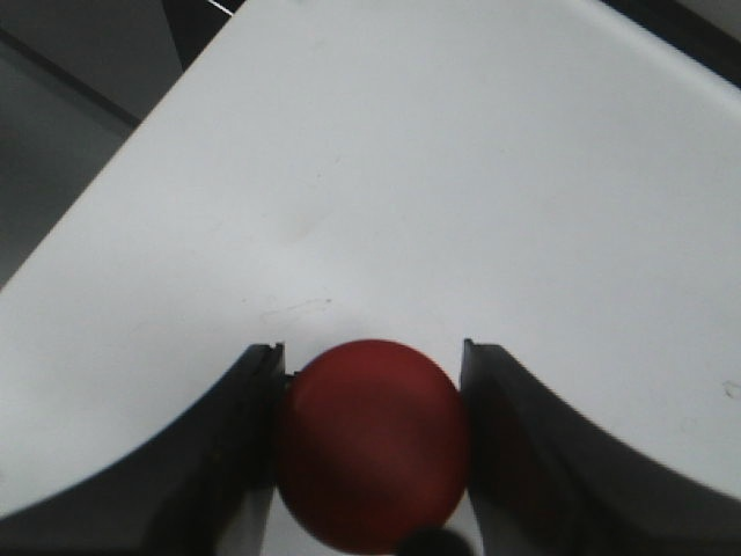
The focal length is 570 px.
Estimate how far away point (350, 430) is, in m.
0.102
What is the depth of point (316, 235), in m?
0.204
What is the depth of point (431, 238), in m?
0.210
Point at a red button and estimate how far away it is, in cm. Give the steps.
Pixel: (372, 431)
Opposite edges: (276, 447), (468, 447)
Span in the image = 468 - 276 = 192 px
True span ≈ 3.6 cm
Distance from the camera = focal length · true span / span in the image = 570 · 3.6 / 192 = 10.7 cm
